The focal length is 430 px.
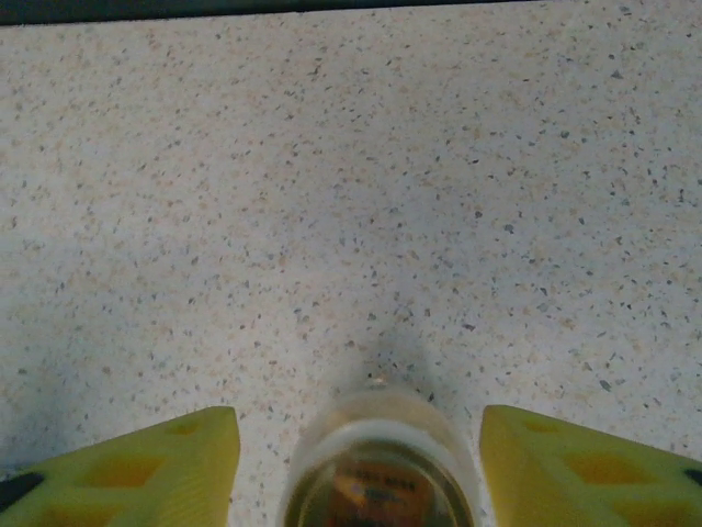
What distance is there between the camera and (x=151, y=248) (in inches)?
7.83

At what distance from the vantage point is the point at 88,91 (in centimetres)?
22.1

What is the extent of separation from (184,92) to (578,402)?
0.230 meters

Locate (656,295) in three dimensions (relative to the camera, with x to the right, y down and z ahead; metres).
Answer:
(0.126, 0.012, 0.176)

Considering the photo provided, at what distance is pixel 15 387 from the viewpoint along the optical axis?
0.623ft

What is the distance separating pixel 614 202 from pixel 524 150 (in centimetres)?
4.5

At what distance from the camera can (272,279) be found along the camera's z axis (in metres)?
0.191

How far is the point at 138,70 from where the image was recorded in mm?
221

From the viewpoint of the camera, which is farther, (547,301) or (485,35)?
(485,35)

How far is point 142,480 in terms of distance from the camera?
7.0 centimetres

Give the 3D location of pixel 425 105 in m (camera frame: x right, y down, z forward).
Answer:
(0.034, -0.077, 0.203)

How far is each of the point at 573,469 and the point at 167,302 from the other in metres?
0.173

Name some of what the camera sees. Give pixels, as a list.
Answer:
- small amber vial (378, 483)

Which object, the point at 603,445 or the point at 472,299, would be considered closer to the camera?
the point at 603,445

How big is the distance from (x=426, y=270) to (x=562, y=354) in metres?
0.065

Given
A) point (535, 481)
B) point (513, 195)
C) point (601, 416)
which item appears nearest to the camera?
point (535, 481)

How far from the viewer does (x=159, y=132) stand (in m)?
0.212

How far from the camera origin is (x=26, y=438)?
185 mm
